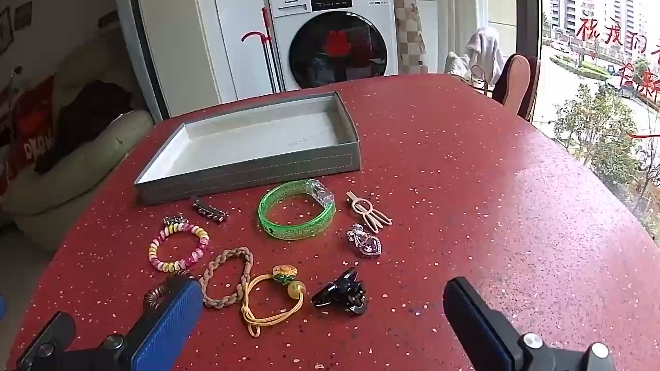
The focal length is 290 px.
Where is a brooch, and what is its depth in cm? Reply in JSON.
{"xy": [367, 241], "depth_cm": 23.0}
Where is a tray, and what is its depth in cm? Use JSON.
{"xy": [255, 165], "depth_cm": 31.1}
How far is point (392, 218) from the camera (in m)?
0.26
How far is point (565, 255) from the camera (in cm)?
18.2
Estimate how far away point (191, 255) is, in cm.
24.2
